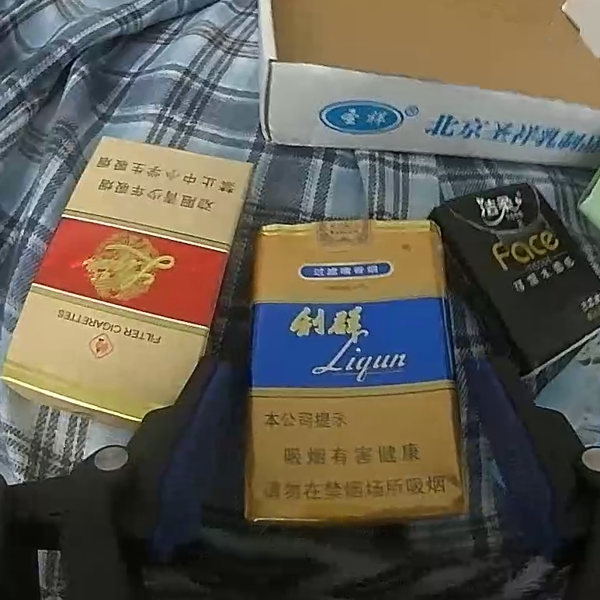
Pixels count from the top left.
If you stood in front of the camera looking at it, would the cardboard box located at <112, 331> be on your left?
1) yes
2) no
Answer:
2
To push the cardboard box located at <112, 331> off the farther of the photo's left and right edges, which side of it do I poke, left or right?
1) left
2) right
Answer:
1
